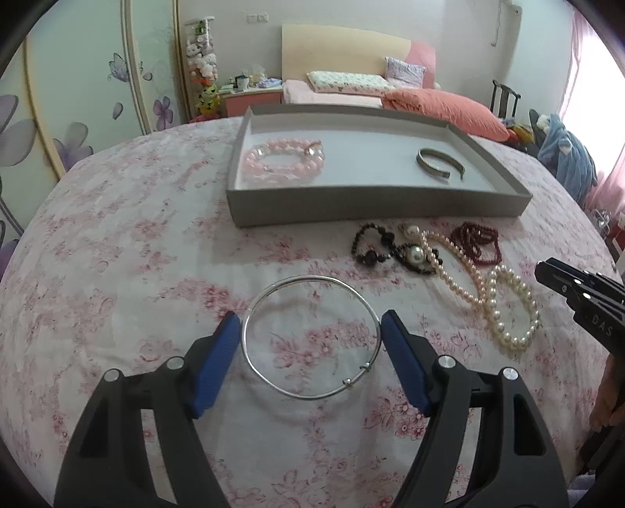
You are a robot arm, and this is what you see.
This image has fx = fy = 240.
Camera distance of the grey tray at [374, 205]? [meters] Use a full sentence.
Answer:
The distance between the lens and the grey tray at [374, 205] is 0.173 m.
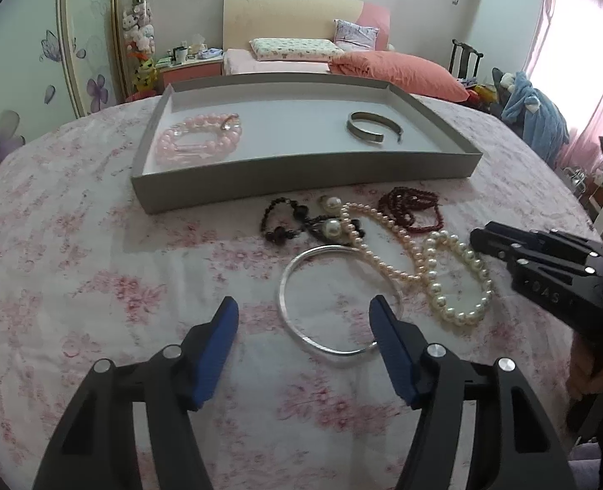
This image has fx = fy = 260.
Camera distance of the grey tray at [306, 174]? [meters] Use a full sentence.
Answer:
The distance between the lens and the grey tray at [306, 174] is 0.176 m.
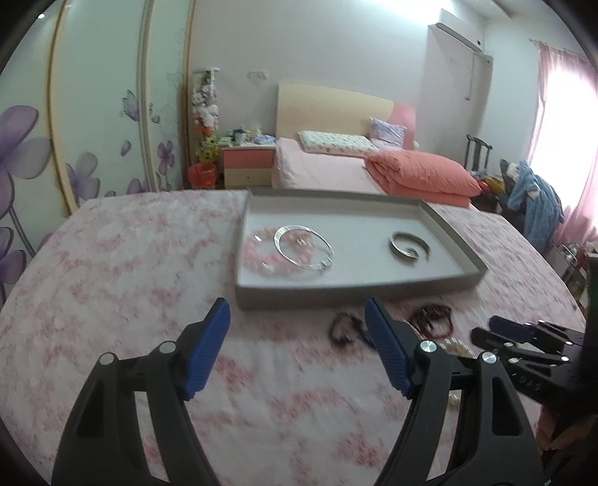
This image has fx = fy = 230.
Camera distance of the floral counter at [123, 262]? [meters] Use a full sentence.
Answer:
The distance between the lens and the floral counter at [123, 262] is 0.235 m.
